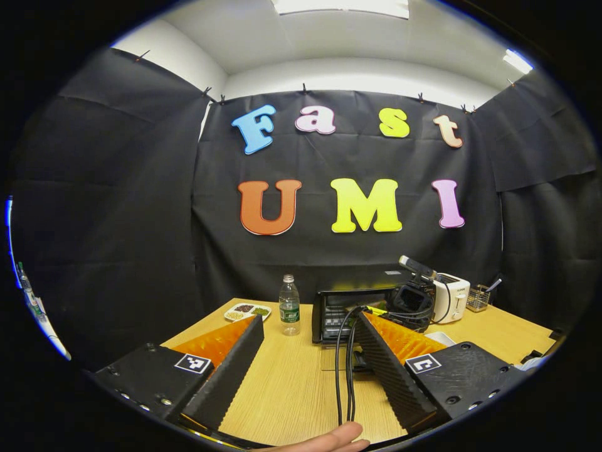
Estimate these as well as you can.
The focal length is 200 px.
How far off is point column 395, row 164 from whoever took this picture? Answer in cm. That's 90.7 cm.
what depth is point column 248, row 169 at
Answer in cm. About 94.1 cm from the camera.
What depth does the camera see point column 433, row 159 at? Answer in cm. 86.5 cm.
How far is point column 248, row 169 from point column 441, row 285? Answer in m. Approximately 0.981 m.
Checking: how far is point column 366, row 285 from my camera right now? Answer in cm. Approximately 46.3 cm.
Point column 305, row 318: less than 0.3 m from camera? Nope.
